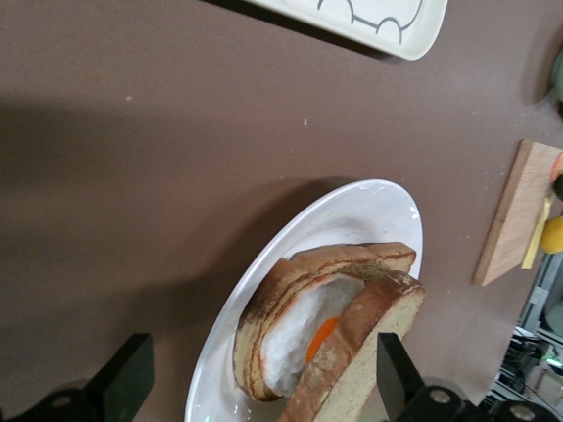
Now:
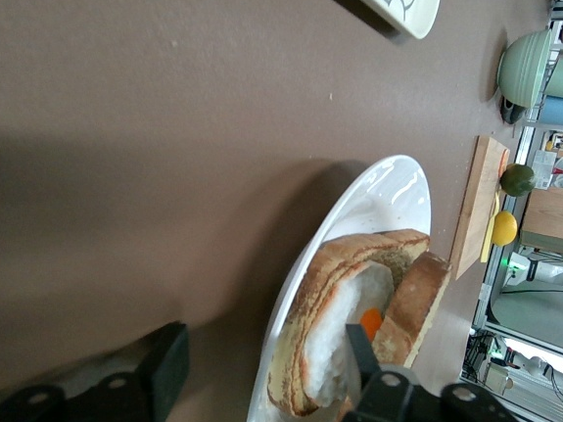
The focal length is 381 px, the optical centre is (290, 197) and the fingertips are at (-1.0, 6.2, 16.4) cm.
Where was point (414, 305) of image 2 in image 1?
[358, 324]
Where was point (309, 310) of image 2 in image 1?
[267, 315]
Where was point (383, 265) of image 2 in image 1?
[354, 278]
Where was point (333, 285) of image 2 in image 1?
[293, 294]
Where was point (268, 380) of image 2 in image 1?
[233, 367]
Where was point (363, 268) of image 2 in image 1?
[328, 281]
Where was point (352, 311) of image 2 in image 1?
[312, 319]
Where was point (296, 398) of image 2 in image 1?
[255, 387]
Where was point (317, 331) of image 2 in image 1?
[273, 333]
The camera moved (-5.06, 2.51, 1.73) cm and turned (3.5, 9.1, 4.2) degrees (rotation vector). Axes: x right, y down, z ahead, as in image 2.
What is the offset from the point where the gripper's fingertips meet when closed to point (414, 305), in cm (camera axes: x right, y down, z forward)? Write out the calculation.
Match in image 1: (358, 324)
Lens distortion: small
Corrected for the turn = (358, 324) rotated by (-3.5, -9.1, -4.2) degrees = (308, 345)
Shift in x = 308 - 414 = -106 px
Pixels from centre = 308 - 290 = 18 px
Depth = (focal length * move right - pixels from centre * move ahead) / shift = (381 * (-5.06) - 18 * 1.73) / (-106) = (-1927.86 - 31.14) / (-106) = -1959 / (-106) = 18.5 cm
Right of the camera = (x - centre x) * depth / focal length = (414 - 290) * 18.5 / 381 = 6.0 cm
Down from the camera = (y - centre y) * depth / focal length = (305 - 197) * 18.5 / 381 = 5.2 cm
From the fingertips = (right, down, depth) - fingertips = (6.0, 5.2, 18.5) - (-1.0, 6.2, 16.4) = (7.0, -1.0, 2.1) cm
Is that point where the fingertips would close? no
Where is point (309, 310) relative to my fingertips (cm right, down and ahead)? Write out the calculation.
Match in image 1: (267, 315)
Lens distortion: small
Corrected for the turn = (267, 315) rotated by (-3.5, -9.1, -4.2) degrees = (214, 348)
Shift in x = 214 - 309 = -95 px
Pixels from centre = 214 - 290 = -76 px
Depth = (focal length * move right - pixels from centre * move ahead) / shift = (381 * (-5.06) - (-76) * 1.73) / (-95) = (-1927.86 - (-131.48)) / (-95) = -1796.38 / (-95) = 18.9 cm
Right of the camera = (x - centre x) * depth / focal length = (309 - 290) * 18.9 / 381 = 0.9 cm
Down from the camera = (y - centre y) * depth / focal length = (310 - 197) * 18.9 / 381 = 5.6 cm
From the fingertips = (right, down, depth) - fingertips = (0.9, 5.6, 18.9) - (-1.0, 6.2, 16.4) = (1.9, -0.6, 2.5) cm
Is that point where the fingertips would close? no
